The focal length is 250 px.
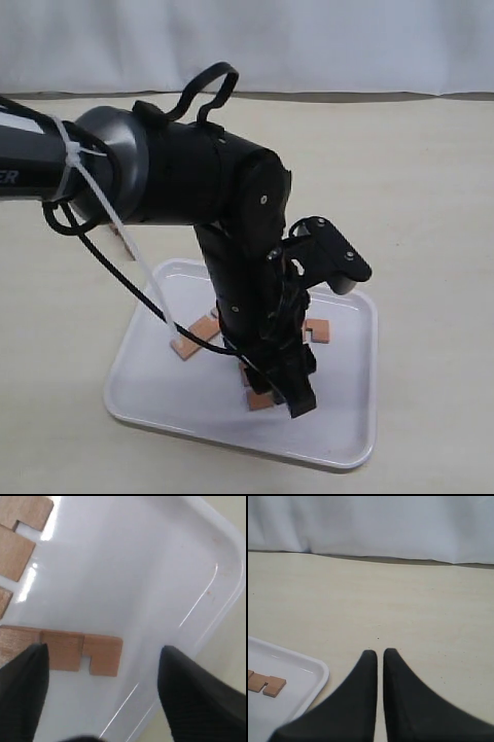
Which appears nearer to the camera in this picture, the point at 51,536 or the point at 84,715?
the point at 51,536

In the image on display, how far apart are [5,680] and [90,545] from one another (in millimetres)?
93

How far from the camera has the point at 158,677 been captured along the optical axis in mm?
124

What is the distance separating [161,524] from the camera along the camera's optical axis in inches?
5.93

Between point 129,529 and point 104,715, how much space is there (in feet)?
0.398

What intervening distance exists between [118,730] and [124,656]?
2.10 inches

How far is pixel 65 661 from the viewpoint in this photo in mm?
157

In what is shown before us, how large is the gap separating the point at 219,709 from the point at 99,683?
0.109m

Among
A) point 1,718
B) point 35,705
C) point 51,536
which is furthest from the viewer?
point 51,536

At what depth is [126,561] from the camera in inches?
5.98

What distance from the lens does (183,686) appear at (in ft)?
0.306

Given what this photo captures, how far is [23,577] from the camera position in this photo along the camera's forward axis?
14.2 cm

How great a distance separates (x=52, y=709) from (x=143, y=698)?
6.1 centimetres

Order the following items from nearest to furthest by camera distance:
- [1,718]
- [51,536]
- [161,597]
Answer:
[1,718] → [51,536] → [161,597]

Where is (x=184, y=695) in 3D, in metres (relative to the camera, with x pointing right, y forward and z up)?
(0.021, 0.092, -0.027)

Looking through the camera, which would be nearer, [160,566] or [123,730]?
[160,566]

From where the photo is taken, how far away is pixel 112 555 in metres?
0.149

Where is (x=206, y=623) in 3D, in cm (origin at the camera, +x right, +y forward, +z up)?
(5.5, 17.0, -0.3)

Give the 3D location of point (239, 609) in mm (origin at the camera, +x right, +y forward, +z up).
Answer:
(77, 174, 7)

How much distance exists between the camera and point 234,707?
70 mm

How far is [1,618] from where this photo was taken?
145 millimetres

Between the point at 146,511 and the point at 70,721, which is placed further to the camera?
the point at 70,721

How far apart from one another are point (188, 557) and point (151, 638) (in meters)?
0.056
